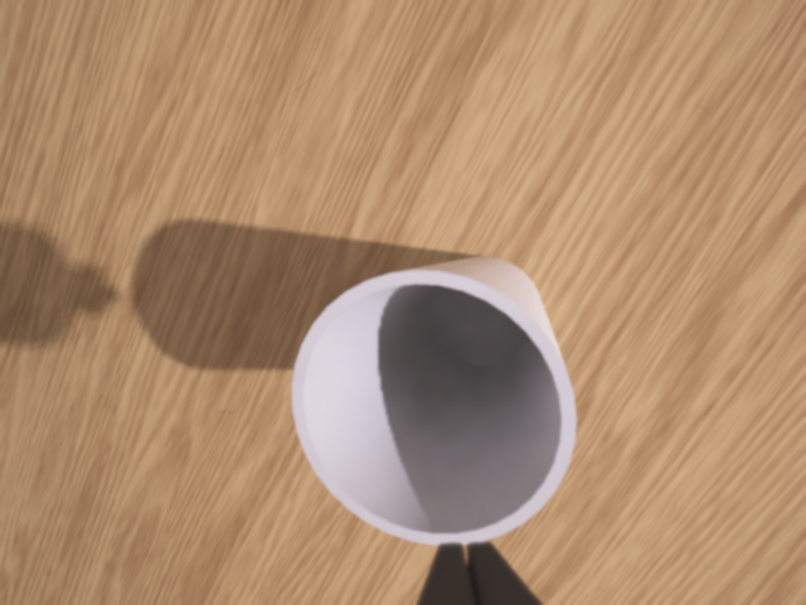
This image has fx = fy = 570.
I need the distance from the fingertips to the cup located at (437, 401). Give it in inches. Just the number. 4.4
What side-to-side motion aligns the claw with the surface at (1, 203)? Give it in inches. 7.8 to the left
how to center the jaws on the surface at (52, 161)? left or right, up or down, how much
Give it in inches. 6.6 to the left, 2.6 up
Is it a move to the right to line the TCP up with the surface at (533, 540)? Yes
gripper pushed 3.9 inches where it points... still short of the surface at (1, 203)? Yes
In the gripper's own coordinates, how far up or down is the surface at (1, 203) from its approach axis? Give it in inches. 1.8 up
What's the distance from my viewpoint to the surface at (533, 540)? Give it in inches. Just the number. 9.5
